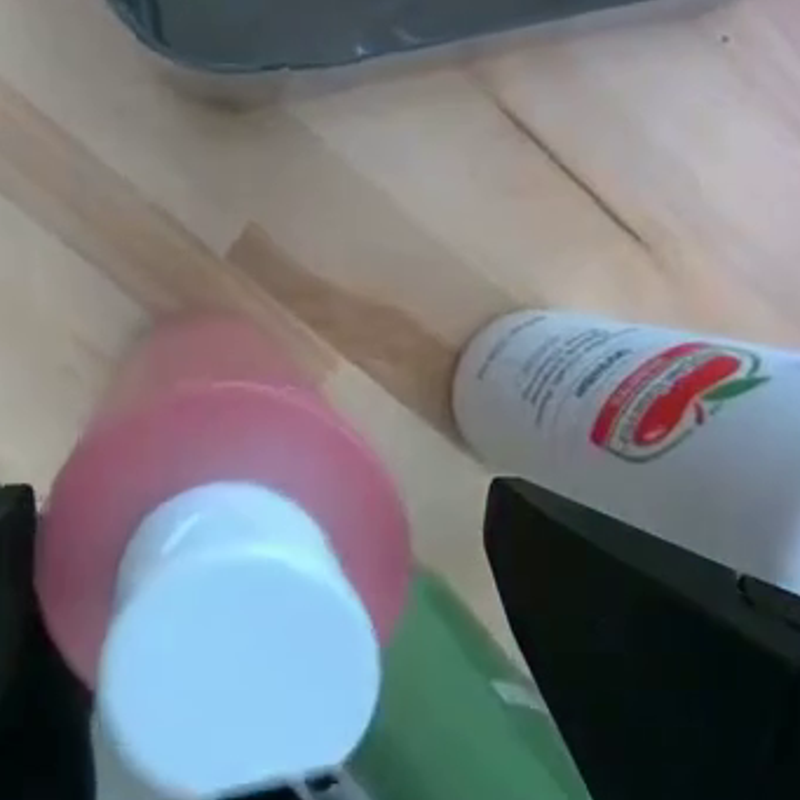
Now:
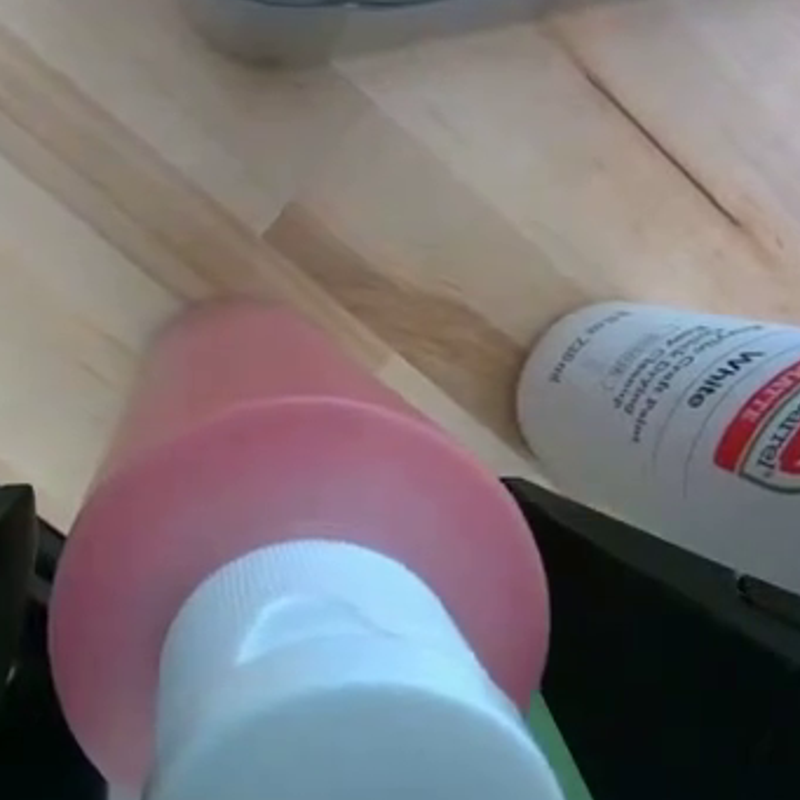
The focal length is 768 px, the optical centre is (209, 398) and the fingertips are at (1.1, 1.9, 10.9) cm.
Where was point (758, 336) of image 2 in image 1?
[633, 336]
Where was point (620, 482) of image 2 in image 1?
[528, 459]
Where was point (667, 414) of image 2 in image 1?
[560, 402]
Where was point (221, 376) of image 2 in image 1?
[176, 371]
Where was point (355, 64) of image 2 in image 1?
[304, 106]
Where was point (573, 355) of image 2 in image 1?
[495, 355]
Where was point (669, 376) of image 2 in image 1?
[563, 371]
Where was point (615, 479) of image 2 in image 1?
[524, 458]
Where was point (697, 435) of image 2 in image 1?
[580, 418]
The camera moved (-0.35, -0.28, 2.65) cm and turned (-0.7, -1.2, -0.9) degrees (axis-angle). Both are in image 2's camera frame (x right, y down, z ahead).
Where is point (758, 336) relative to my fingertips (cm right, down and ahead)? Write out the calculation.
In image 1: (633, 336)
Lens distortion: small
With the camera's turn undone = (633, 336) rotated by (0.7, 1.2, 0.9) degrees = (656, 333)
Shift in x = 656 - 758 = -102 px
Pixels from centre = 656 - 209 = 447 px
Depth = (focal length · move right - pixels from centre · move ahead) / shift = (768 · (-0.35) - 447 · 2.65) / (-102) = (-268.8 - 1184.55) / (-102) = -1453.35 / (-102) = 14.2 cm
Right of the camera ≈ 10.3 cm
Down from the camera ≈ -1.2 cm
Offset = (right, down, depth) - fingertips = (10.3, -1.2, 14.2) - (1.1, 1.9, 10.9) = (9.2, -3.1, 3.3) cm
Between the fingers? no
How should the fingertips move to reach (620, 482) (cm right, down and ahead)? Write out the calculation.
In image 1: (528, 459)
Lens distortion: small
With the camera's turn undone = (528, 459) rotated by (0.7, 1.2, 0.9) degrees = (546, 455)
Shift in x = 546 - 620 = -74 px
Pixels from centre = 546 - 209 = 337 px
Depth = (focal length · move right - pixels from centre · move ahead) / shift = (768 · (-0.35) - 337 · 2.65) / (-74) = (-268.8 - 893.05) / (-74) = -1161.85 / (-74) = 15.7 cm
Right of the camera = (x - centre x) · depth / focal length = (620 - 209) · 15.7 / 768 = 8.4 cm
Down from the camera = (y - centre y) · depth / focal length = (482 - 398) · 15.7 / 768 = 1.7 cm
Offset = (right, down, depth) - fingertips = (8.4, 1.7, 15.7) - (1.1, 1.9, 10.9) = (7.3, -0.2, 4.8) cm
Between the fingers? no
